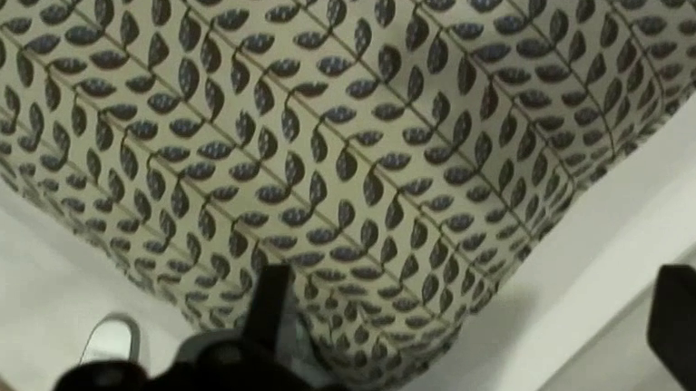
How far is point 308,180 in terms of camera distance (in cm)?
40.5

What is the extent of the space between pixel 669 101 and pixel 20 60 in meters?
0.427

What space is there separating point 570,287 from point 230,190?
1.040ft

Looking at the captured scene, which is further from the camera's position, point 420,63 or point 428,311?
point 428,311

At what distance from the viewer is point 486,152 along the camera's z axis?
416 millimetres

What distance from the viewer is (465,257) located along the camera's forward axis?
439 mm

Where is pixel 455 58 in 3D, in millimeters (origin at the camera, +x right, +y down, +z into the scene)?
(64, -81, 398)

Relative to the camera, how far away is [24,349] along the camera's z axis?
0.567 metres

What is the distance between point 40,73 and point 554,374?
462 millimetres

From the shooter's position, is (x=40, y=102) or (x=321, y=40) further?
(x=40, y=102)

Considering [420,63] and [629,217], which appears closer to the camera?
[420,63]

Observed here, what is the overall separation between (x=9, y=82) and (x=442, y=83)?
0.274 metres

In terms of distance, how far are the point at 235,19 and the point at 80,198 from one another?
0.515 feet

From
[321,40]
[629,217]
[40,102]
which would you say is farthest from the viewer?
[629,217]

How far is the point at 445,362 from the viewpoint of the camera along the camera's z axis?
1.883 ft

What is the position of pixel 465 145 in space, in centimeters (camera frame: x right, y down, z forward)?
(7.2, -3.1, 41.2)

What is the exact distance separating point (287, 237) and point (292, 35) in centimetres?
12.2

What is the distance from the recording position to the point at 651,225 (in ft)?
1.851

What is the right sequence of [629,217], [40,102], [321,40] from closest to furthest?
[321,40] < [40,102] < [629,217]

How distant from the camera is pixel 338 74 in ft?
1.289

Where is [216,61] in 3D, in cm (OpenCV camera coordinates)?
(-7.7, -7.8, 39.3)

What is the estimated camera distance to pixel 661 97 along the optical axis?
0.453m

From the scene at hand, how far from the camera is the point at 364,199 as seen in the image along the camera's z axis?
409 mm
